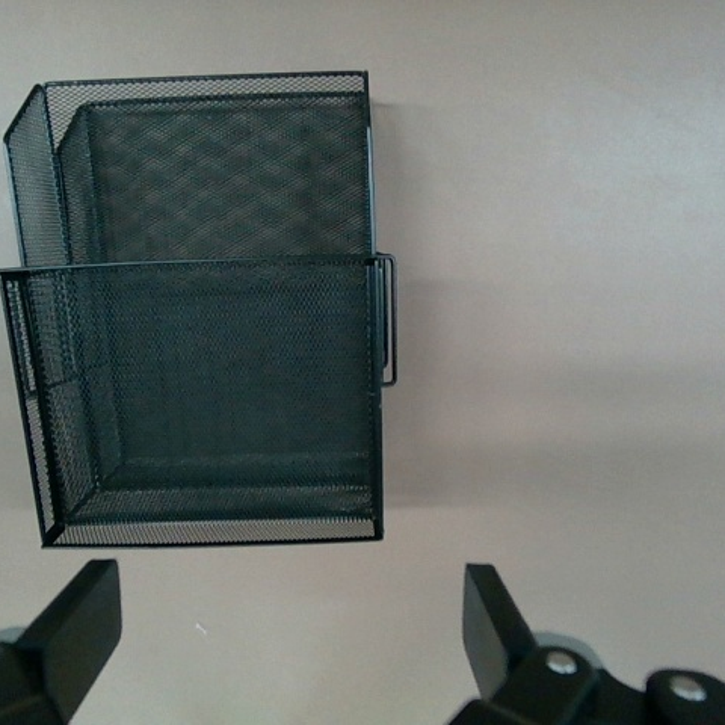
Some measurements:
Question: In this image, is the organizer at [200, 298] less than 20 cm from the tips of the fingers? Reply YES or NO.
Answer: NO

